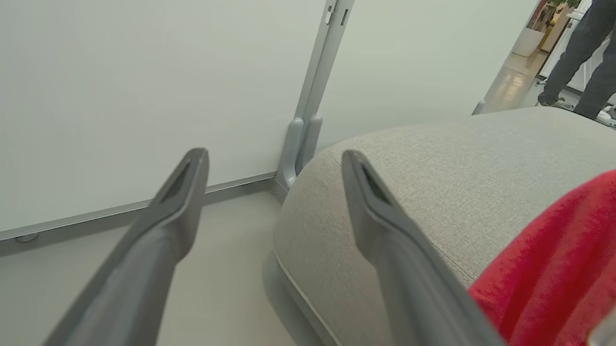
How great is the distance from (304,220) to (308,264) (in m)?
0.067

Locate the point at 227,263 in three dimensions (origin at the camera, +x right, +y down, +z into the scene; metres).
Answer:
(-0.164, 0.186, 0.684)

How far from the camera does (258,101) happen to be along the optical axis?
68.7 cm

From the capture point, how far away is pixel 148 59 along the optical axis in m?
0.485

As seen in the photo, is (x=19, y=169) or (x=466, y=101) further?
(x=466, y=101)

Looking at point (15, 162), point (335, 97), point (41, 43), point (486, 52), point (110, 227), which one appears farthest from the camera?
point (486, 52)

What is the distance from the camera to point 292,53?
26.38 inches

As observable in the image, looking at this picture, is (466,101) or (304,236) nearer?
(304,236)

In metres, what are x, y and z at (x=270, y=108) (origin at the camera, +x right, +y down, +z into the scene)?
(-0.080, -0.143, 0.720)

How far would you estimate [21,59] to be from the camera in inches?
14.70

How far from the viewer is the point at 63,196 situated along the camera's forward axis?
52.5 centimetres

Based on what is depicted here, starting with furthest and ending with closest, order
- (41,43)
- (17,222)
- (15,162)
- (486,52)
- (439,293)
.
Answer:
(486,52) > (17,222) > (15,162) > (41,43) > (439,293)

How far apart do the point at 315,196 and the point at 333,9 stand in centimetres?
41.6

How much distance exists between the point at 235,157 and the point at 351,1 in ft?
1.378

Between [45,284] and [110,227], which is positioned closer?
[45,284]

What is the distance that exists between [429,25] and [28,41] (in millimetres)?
898

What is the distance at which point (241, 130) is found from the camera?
27.67 inches

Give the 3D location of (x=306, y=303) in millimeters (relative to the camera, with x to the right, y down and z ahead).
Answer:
(-2, 204, 543)

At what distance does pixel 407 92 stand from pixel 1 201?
1017mm

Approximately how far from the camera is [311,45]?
69.0 centimetres

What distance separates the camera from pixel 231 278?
0.659 meters

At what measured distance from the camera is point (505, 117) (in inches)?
30.22

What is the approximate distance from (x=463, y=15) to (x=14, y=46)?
1068 mm
